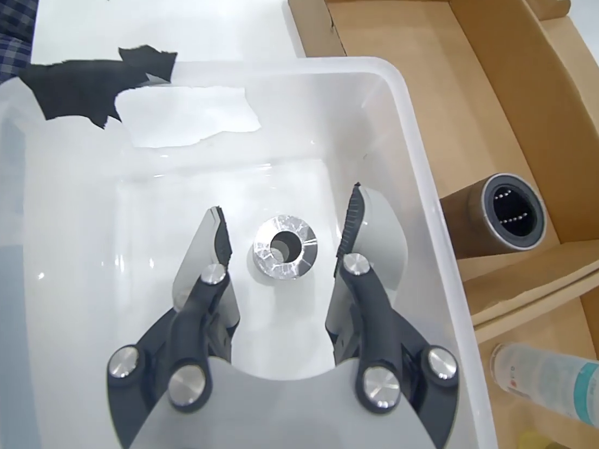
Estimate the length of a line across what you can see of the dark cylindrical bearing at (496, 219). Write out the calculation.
Actual size: about 4.8 cm
Edge pixels: (484, 179), (506, 253)
Apparent size = sqrt((506 - 484)^2 + (253 - 179)^2) = 77 px
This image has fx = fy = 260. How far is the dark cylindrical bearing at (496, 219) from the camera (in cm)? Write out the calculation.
Depth = focal length * actual size / apparent size = 260 * 4.8 / 77 = 16.2 cm
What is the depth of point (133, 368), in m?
0.065
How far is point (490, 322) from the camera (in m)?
0.141
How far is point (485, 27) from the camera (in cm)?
26.2
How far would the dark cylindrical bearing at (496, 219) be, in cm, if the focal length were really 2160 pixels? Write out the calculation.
Depth = focal length * actual size / apparent size = 2160 * 4.8 / 77 = 134.6 cm
